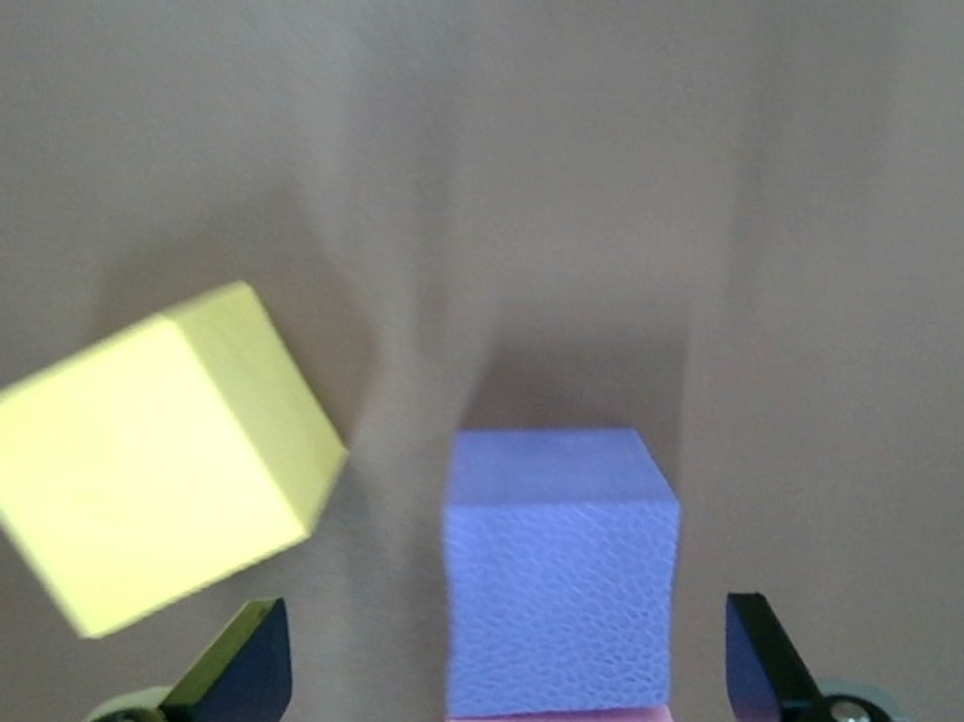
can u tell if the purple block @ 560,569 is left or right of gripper Right, judging by the image.
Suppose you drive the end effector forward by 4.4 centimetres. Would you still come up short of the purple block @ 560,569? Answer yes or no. no
